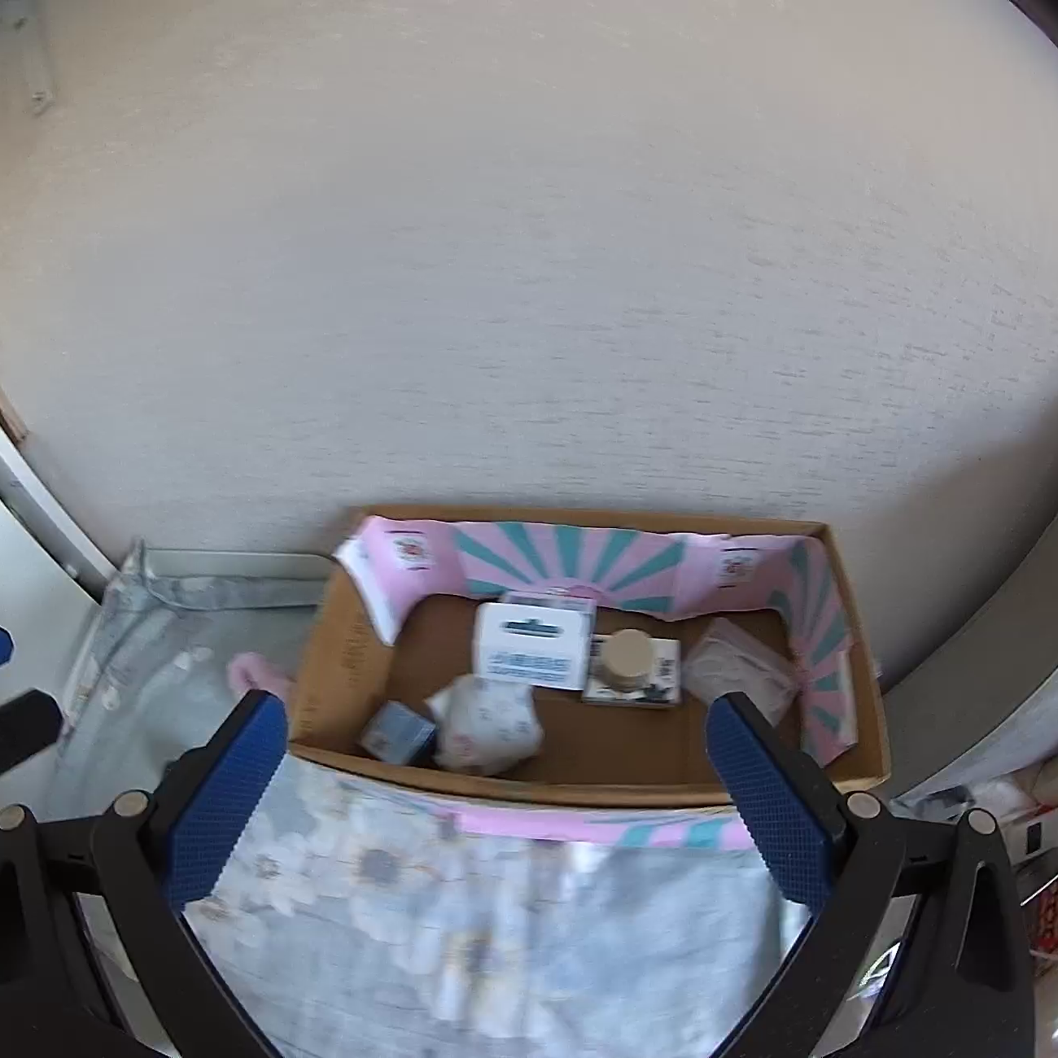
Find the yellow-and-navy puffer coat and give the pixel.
No yellow-and-navy puffer coat in view

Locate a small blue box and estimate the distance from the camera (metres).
[397, 731], 0.295 metres

